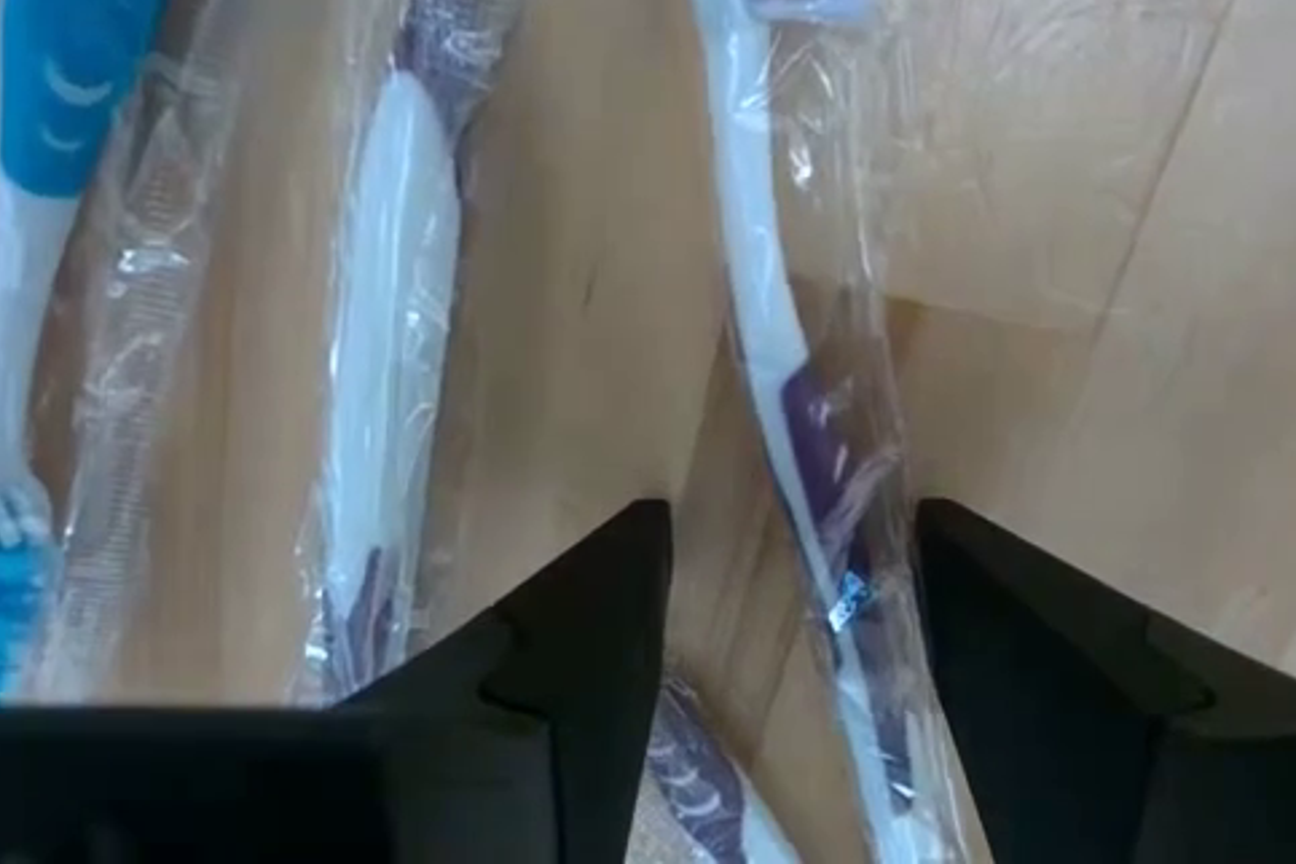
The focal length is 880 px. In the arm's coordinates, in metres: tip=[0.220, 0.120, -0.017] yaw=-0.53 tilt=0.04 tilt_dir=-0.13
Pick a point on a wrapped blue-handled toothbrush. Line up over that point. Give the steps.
Wrapped blue-handled toothbrush: pixel (38, 194)
Spot straight below the gripper: (789, 532)
Gap right in the image ≈ -0.077 m
Gap up in the image ≈ 0.043 m
Image right, in the arm's axes = (cos(yaw), sin(yaw)) = (cos(-0.53), sin(-0.53)) = (0.863, -0.506)
Image up, in the arm's axes = (-sin(yaw), cos(yaw)) = (0.506, 0.863)
Move = gap right * image right + gap up * image up = -0.077 * (0.863, -0.506) + 0.043 * (0.506, 0.863) = (-0.045, 0.076) m
New position = tip + move = (0.220, 0.120) + (-0.045, 0.076) = (0.175, 0.196) m
Length of the move = sqrt((-0.045)^2 + 0.076^2) = 0.088 m
Lined up already (within 0.02 m)? 0.088 >= 0.02, so no
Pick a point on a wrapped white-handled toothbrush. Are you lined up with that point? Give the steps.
Wrapped white-handled toothbrush: pixel (401, 275)
Spot straight below the gripper: (789, 532)
Gap right in the image ≈ -0.043 m
Gap up in the image ≈ 0.034 m
Image right, in the arm's axes = (cos(yaw), sin(yaw)) = (cos(-0.53), sin(-0.53)) = (0.863, -0.506)
Image up, in the arm's axes = (-sin(yaw), cos(yaw)) = (0.506, 0.863)
Move = gap right * image right + gap up * image up = -0.043 * (0.863, -0.506) + 0.034 * (0.506, 0.863) = (-0.020, 0.051) m
New position = tip + move = (0.220, 0.120) + (-0.020, 0.051) = (0.200, 0.171) m
Length of the move = sqrt((-0.020)^2 + 0.051^2) = 0.055 m
Lined up (within 0.02 m)? 0.055 >= 0.02, so no
